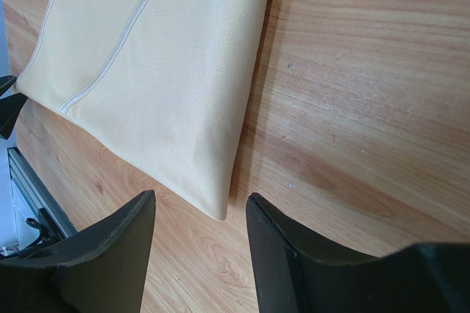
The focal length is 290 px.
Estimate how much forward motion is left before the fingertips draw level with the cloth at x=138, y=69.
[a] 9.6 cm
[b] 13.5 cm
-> [b]
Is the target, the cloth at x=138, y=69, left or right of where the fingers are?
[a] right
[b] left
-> [b]
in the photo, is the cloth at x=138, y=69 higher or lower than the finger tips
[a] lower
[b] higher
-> [b]
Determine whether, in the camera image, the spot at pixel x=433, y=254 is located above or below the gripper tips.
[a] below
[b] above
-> [a]
